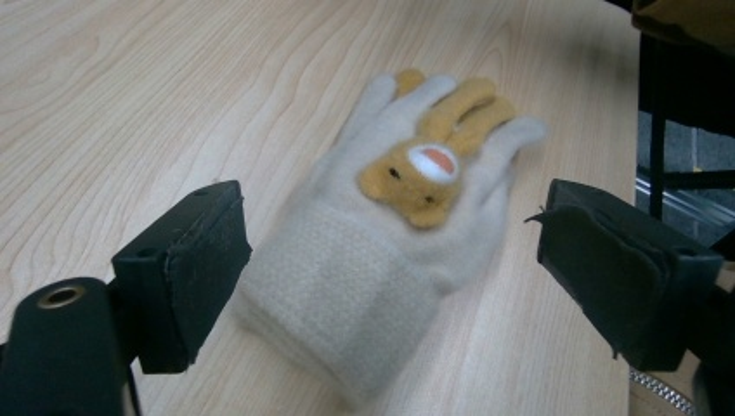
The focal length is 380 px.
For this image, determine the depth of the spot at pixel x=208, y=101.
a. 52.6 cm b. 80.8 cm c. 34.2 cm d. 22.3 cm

d

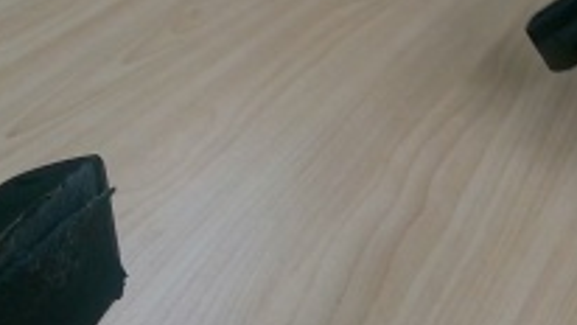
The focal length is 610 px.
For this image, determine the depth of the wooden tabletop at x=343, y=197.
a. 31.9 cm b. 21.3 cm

a

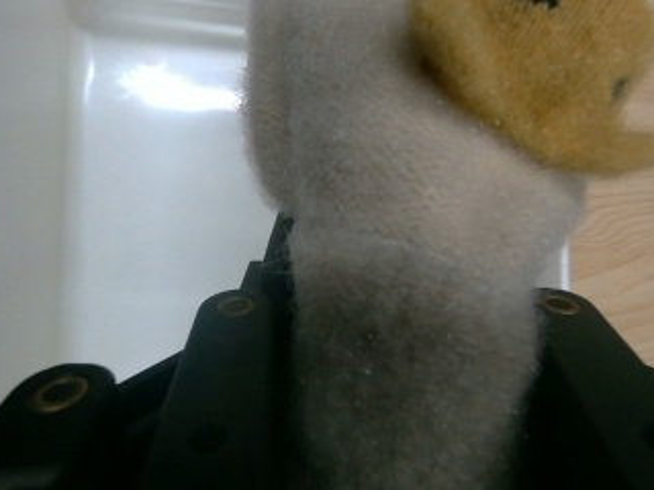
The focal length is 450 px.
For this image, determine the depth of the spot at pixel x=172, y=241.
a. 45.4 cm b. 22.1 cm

b

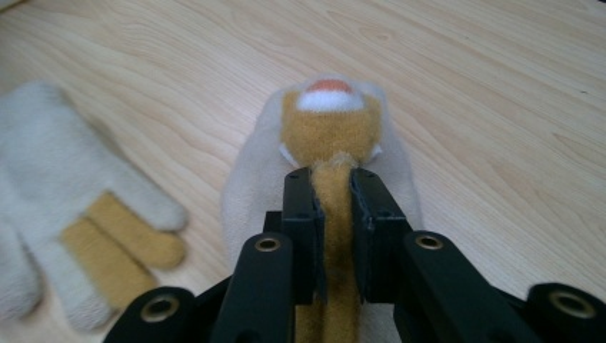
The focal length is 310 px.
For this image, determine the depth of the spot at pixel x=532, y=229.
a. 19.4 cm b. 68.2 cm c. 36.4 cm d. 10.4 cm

a

